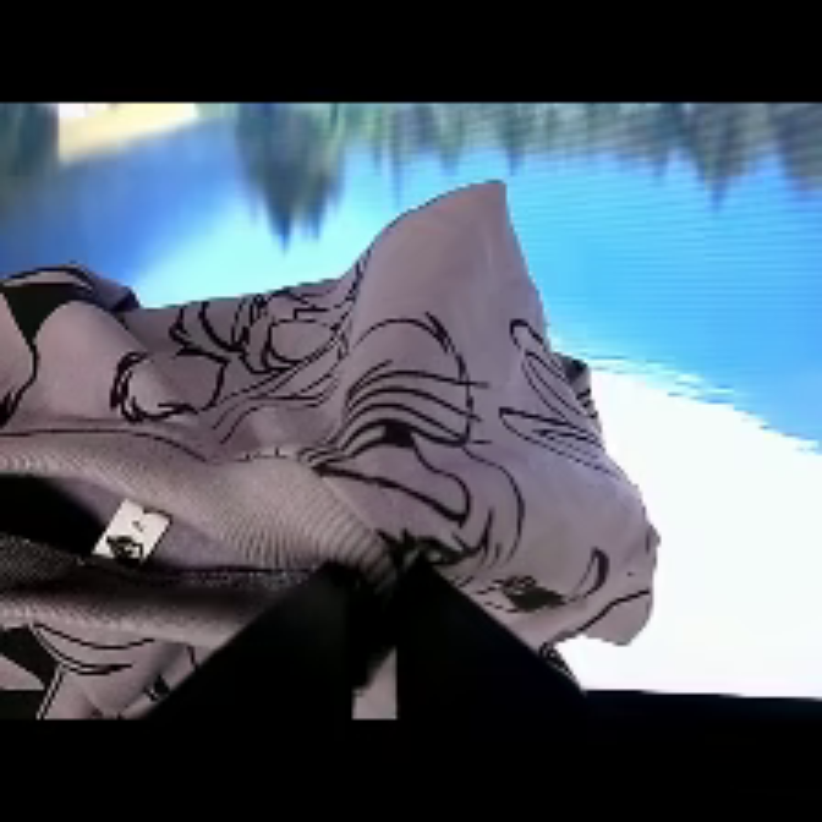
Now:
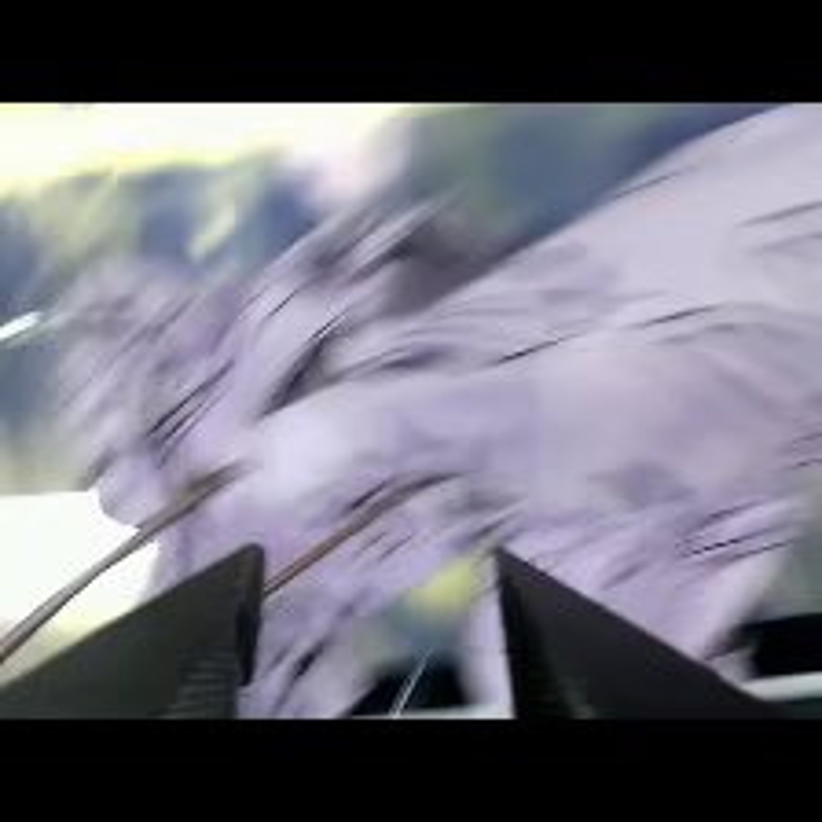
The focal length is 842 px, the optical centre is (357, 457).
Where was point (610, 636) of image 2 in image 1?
on the gripper
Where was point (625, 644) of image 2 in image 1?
on the gripper
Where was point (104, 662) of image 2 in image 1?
on the gripper
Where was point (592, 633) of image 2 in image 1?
on the gripper
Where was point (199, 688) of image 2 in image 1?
on the gripper
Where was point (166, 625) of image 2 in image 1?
on the gripper
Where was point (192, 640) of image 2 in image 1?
on the gripper
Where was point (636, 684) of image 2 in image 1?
on the gripper
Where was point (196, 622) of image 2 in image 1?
on the gripper
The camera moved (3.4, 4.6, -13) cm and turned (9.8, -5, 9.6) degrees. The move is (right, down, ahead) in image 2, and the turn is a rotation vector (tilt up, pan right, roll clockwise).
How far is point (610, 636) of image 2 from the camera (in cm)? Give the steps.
In image 1: it moves with the camera, so can't triangulate
Depth by eye ~ 15.3 cm
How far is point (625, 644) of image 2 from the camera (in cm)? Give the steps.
In image 1: it moves with the camera, so can't triangulate
Depth by eye ~ 14.9 cm
